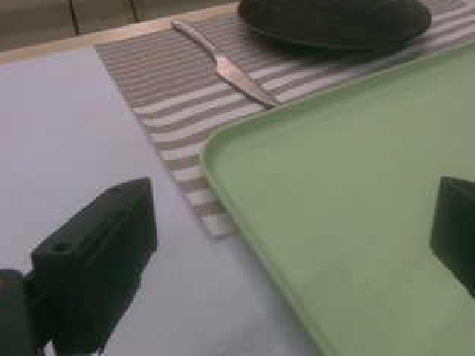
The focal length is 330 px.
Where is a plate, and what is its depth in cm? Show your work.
Position in the image: (332, 19)
Opposite edges: (242, 19), (429, 19)
Span in the image = 429 − 242 = 187 px
True span ≈ 19.3 cm
Distance = focal length × true span / span in the image = 330 × 19.3 / 187 = 34.1 cm
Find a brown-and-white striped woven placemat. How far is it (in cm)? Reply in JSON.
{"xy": [185, 103], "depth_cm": 27.6}
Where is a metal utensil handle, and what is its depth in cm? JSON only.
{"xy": [180, 25], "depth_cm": 38.5}
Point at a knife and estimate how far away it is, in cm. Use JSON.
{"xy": [228, 71], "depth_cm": 30.8}
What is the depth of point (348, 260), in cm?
16.9
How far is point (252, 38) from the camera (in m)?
0.364
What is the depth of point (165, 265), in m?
0.170
